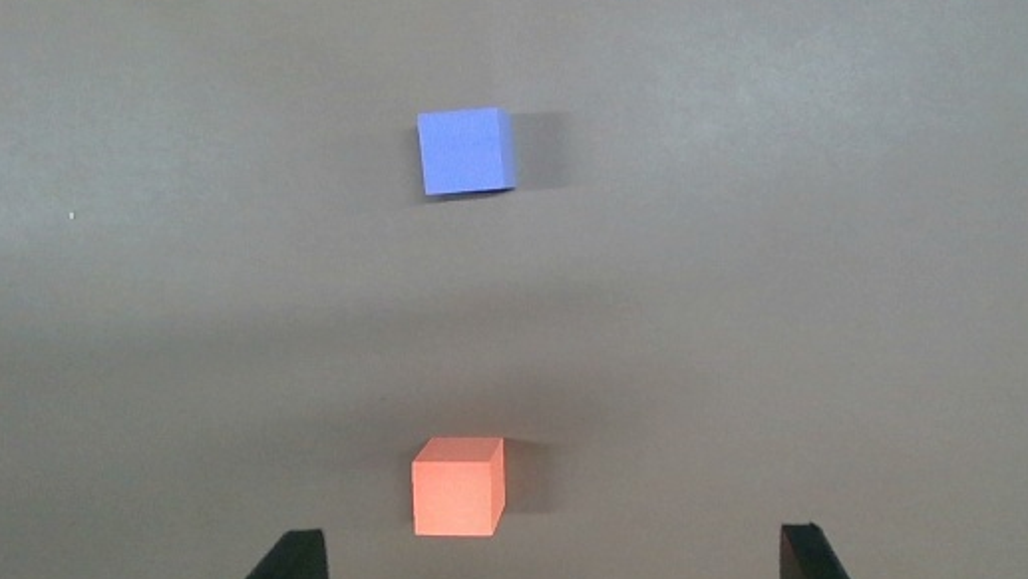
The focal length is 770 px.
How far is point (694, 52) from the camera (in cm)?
60.7
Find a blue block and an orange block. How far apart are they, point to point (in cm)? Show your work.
Blue block: at (466, 146), depth ≈ 56.3 cm
Orange block: at (456, 474), depth ≈ 59.5 cm
Difference in the image plane ≈ 25.0 cm
Depth difference = 59.5 - 56.3 = 3.2 cm
Total distance = √(difference in the image plane² + depth difference²) = √(25.0² + 3.2²) = 25.2 cm
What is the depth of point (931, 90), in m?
0.60
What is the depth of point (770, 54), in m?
0.60
